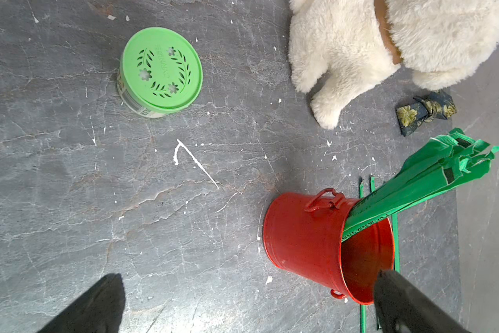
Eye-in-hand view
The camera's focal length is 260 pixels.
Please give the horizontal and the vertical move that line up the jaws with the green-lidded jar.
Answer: 74 mm to the left and 36 mm up
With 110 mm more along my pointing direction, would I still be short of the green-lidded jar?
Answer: yes
